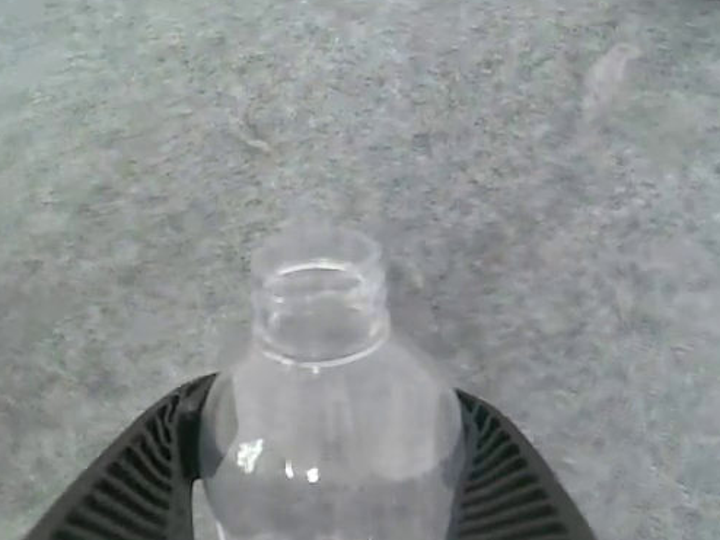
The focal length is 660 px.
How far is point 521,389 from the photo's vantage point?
0.870ft

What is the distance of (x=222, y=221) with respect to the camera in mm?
299

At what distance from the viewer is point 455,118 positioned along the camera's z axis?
324 mm

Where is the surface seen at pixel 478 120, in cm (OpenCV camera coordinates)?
(5.7, -7.2, 32.3)

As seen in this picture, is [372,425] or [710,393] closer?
[372,425]

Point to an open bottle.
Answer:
(321, 310)

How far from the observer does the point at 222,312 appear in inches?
10.97

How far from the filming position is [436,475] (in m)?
0.119

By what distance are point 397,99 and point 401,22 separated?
0.170ft

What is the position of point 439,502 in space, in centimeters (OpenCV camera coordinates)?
(1.5, 4.3, 12.1)

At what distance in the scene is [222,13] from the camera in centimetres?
35.7

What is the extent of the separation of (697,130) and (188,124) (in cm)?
24.3

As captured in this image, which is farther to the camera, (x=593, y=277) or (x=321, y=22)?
(x=321, y=22)

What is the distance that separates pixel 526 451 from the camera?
0.109 metres

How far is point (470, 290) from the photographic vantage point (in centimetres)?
28.4

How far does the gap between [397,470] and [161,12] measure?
0.318 meters

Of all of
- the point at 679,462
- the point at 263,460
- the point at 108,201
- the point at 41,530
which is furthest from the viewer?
the point at 108,201

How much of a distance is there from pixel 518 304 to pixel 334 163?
0.352 ft
